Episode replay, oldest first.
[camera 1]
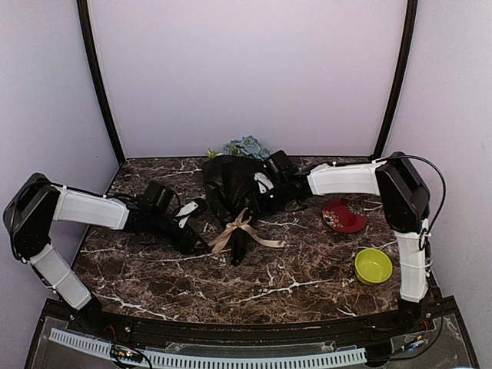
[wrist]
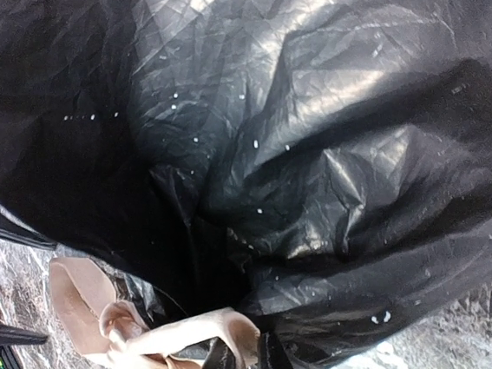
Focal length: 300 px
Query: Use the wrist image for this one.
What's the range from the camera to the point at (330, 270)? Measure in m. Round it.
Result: 0.10 m
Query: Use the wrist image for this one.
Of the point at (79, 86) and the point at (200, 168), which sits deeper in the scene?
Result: the point at (200, 168)
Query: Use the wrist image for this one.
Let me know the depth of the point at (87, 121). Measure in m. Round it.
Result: 0.08 m
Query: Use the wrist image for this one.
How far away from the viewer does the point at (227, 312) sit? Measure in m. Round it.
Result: 0.09 m
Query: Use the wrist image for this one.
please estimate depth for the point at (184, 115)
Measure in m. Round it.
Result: 0.10 m
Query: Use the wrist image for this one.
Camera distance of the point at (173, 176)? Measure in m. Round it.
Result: 0.11 m
